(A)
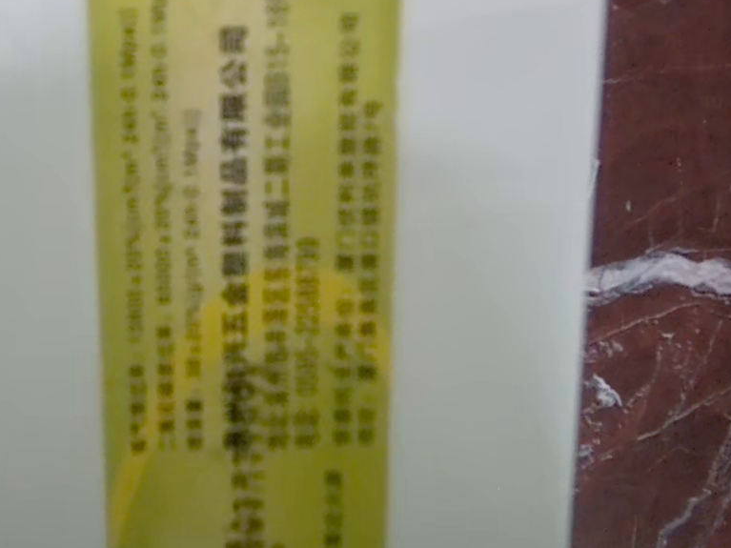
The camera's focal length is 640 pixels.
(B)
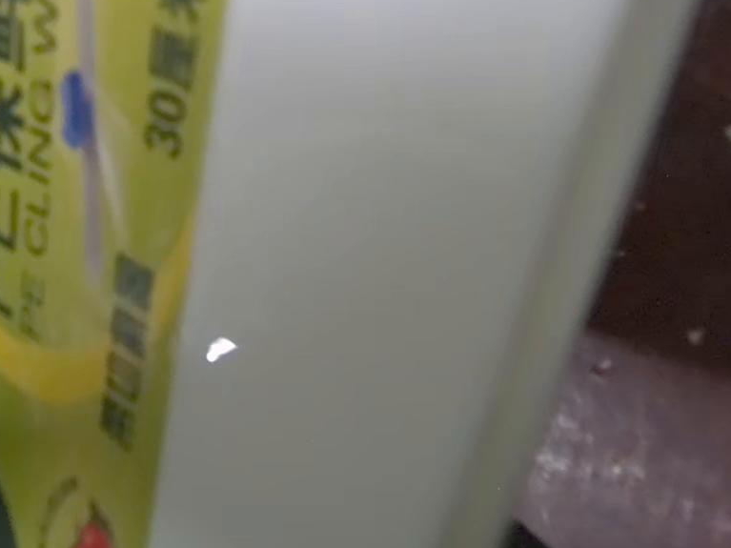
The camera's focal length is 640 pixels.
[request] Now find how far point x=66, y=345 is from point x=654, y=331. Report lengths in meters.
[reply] about 0.108 meters
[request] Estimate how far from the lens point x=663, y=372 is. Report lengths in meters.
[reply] about 0.139 meters
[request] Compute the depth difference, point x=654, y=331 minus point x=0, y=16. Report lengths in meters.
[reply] about 0.085 meters
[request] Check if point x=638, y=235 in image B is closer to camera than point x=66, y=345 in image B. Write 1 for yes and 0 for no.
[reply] 0
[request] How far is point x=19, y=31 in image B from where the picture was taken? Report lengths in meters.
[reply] about 0.052 meters
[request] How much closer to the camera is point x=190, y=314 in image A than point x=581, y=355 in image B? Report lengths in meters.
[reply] 0.079 meters
